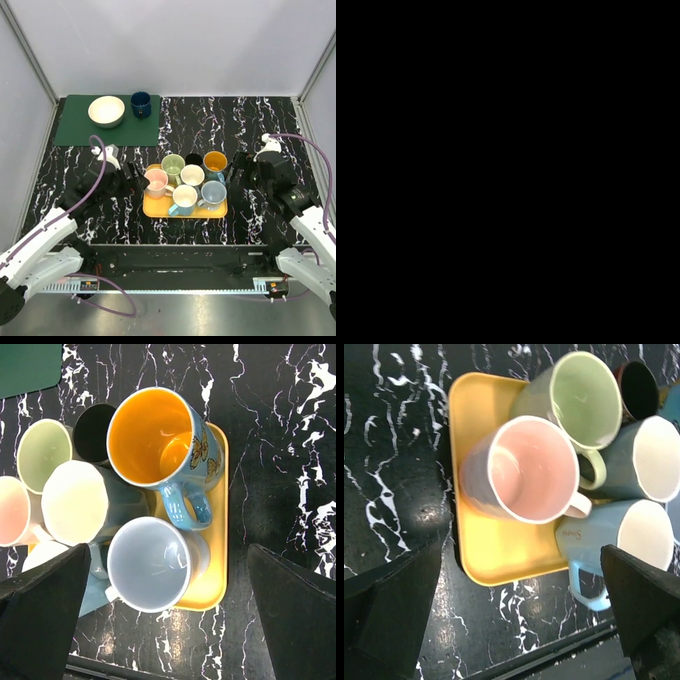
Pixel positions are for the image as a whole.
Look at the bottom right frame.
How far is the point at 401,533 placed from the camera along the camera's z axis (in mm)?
260

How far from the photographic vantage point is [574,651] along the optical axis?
35.6 centimetres

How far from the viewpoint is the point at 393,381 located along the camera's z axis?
0.256m

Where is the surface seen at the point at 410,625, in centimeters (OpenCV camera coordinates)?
(-4.0, 4.5, 10.8)

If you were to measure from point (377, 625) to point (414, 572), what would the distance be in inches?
1.15

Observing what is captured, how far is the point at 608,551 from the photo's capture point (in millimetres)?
137

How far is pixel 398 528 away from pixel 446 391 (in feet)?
0.473

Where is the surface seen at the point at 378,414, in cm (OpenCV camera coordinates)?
(-12.0, -8.8, 25.1)

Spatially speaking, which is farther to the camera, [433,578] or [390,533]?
[390,533]

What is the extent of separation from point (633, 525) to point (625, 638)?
0.162 meters

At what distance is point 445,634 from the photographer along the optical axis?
27.9 cm

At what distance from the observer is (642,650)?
0.311 ft

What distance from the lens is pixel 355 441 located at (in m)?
0.243

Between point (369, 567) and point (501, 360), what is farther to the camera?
point (501, 360)

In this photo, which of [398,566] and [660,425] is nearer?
[398,566]

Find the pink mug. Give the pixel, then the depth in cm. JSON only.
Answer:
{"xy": [528, 470], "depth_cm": 29.3}

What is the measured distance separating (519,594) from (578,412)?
21.8cm

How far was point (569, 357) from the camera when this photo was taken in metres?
0.235
